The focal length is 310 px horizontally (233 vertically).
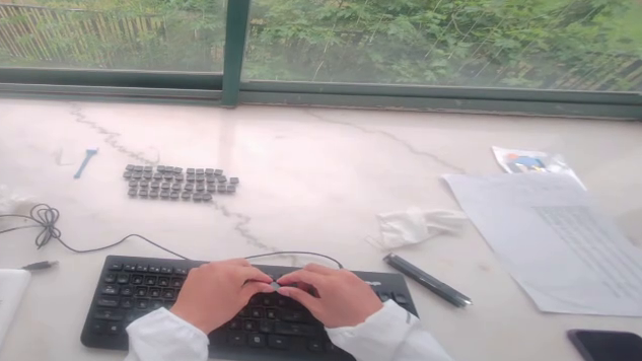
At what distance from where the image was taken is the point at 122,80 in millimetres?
837

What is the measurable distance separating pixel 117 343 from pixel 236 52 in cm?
67.9

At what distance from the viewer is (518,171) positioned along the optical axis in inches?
31.32

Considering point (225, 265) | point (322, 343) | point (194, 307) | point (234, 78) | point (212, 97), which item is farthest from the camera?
point (212, 97)

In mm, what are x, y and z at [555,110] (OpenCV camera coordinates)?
(512, -229, 1006)

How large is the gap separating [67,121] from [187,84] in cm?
47.2

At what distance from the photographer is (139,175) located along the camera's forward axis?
53.9cm

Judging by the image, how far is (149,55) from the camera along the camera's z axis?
5.406m

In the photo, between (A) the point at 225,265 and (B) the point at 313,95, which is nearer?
(A) the point at 225,265

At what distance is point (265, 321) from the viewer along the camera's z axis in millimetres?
425

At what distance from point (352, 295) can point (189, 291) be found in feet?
0.607

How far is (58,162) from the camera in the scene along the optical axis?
20.01 inches

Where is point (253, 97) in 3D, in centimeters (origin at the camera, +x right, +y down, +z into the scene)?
(-16.4, -27.8, 78.6)

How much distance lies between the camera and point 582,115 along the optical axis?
1.028m

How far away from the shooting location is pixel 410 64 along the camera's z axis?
441.7 centimetres

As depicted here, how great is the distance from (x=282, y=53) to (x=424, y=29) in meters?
1.626

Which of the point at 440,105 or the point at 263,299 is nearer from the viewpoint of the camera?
the point at 263,299

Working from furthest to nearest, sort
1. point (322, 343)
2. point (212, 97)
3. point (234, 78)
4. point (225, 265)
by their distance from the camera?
1. point (212, 97)
2. point (234, 78)
3. point (322, 343)
4. point (225, 265)

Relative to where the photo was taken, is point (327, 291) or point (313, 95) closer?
point (327, 291)

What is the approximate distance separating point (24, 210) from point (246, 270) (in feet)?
1.349

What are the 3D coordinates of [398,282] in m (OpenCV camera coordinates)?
(0.093, 0.185, 0.528)

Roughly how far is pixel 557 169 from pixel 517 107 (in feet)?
0.810

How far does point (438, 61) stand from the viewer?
438.1 cm
